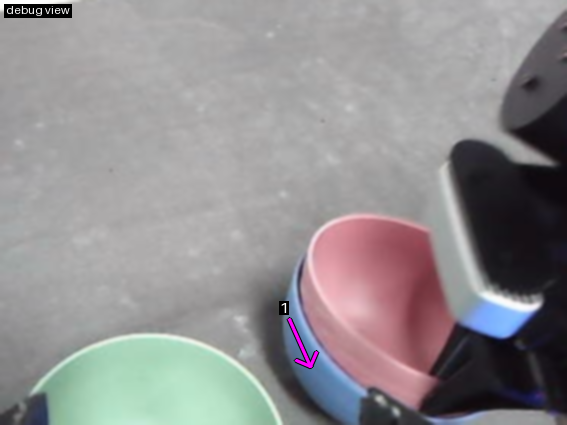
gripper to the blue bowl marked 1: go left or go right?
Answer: Right.
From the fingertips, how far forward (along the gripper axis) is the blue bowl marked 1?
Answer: 261 mm.
